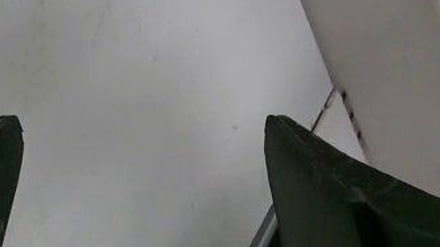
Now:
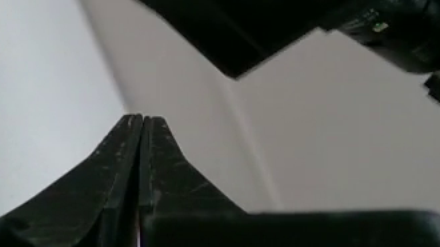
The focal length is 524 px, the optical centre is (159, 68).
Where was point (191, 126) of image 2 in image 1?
out of view
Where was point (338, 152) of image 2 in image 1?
out of view
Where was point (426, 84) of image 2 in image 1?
moved
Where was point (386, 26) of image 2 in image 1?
out of view
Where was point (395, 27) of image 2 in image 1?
out of view
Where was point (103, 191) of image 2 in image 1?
on the gripper
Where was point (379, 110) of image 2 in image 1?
out of view
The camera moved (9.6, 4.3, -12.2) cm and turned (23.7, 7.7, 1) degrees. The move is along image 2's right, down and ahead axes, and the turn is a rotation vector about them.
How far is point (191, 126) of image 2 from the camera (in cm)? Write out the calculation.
In image 1: out of view, so can't triangulate
Estimated depth ≈ 70.9 cm
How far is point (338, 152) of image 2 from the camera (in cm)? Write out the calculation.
In image 1: out of view, so can't triangulate
Estimated depth ≈ 64.9 cm
